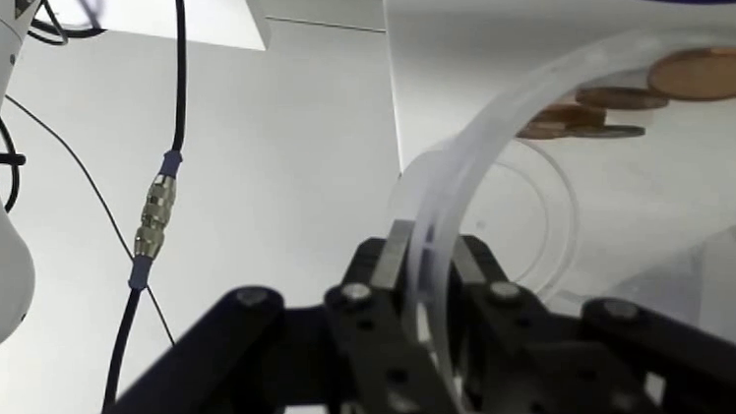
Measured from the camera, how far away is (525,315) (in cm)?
12.6

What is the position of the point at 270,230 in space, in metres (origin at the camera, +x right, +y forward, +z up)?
(-0.288, 1.949, -0.069)

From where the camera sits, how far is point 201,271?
191.3cm

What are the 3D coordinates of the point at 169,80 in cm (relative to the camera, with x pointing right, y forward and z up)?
(-62.8, 206.0, 40.2)

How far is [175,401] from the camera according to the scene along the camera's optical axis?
0.096m

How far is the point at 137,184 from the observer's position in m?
1.968

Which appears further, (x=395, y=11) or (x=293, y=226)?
(x=293, y=226)

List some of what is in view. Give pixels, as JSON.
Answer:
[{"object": "colourless cup", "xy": [687, 215]}]

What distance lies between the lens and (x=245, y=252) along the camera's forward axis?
6.340ft

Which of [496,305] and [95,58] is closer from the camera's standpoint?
[496,305]

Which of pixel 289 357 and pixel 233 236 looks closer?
pixel 289 357

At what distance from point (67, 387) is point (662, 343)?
6.488ft

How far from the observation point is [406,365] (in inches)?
4.06

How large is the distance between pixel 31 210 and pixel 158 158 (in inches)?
16.26

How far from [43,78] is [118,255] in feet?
2.125

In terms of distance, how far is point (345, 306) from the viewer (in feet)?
0.405

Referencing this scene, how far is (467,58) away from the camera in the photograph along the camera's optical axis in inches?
16.19

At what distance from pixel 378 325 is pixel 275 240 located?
1.850 meters
